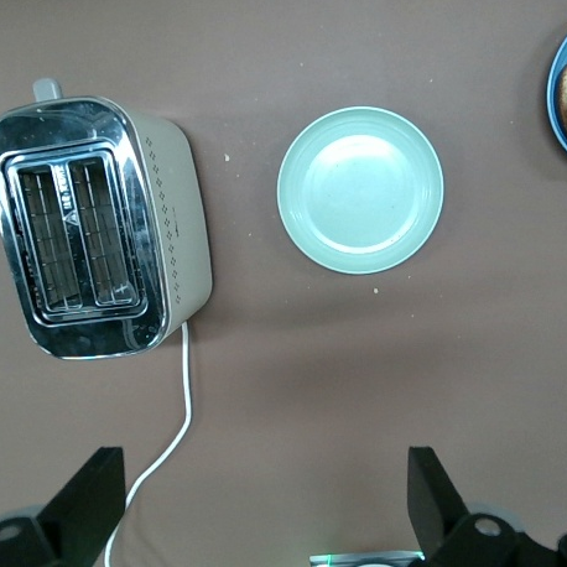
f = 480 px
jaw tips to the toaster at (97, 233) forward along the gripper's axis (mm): 308
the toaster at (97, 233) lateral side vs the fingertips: left
